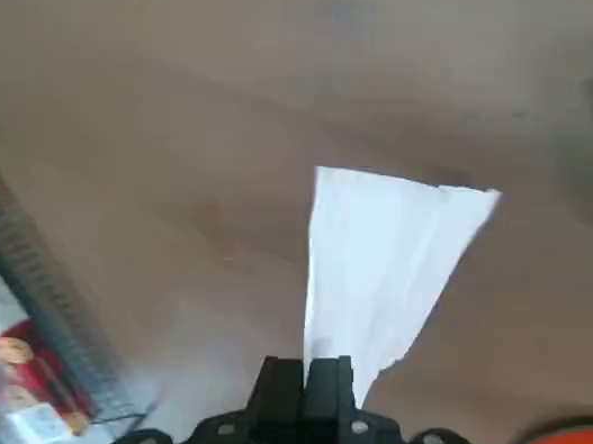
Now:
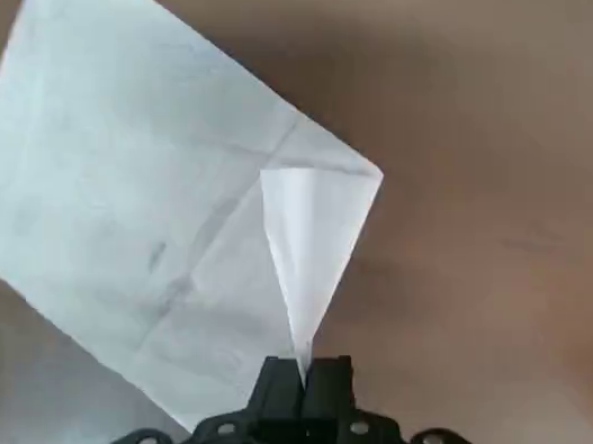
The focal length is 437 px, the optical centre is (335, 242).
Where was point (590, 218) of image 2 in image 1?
[445, 311]
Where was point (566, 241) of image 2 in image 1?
[435, 320]
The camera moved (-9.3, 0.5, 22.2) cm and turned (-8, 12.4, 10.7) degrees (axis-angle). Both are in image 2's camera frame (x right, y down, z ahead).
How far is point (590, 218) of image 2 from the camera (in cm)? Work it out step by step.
Match in image 1: (445, 311)
Lens distortion: small
Corrected for the turn = (445, 311) rotated by (8, -12.4, -10.7) degrees = (353, 236)
Parallax in x = 353 - 590 = -237 px
Pixels from centre = 353 - 335 = 18 px
Depth = (focal length * move right - pixels from centre * move ahead) / parallax = (437 * (-9.3) - 18 * 22.2) / (-237) = (-4064.1 - 399.6) / (-237) = -4463.7 / (-237) = 18.8 cm
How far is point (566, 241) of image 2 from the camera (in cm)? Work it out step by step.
Match in image 1: (435, 320)
Lens distortion: small
Corrected for the turn = (435, 320) rotated by (8, -12.4, -10.7) degrees = (345, 247)
Parallax in x = 345 - 566 = -221 px
Pixels from centre = 345 - 335 = 10 px
Depth = (focal length * move right - pixels from centre * move ahead) / parallax = (437 * (-9.3) - 10 * 22.2) / (-221) = (-4064.1 - 222) / (-221) = -4286.1 / (-221) = 19.4 cm
